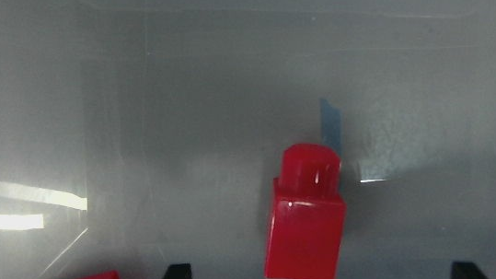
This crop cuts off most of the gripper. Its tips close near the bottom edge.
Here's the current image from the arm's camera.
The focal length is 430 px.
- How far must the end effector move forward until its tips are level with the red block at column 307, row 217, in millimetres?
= 23
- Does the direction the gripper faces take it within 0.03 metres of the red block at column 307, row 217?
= Yes
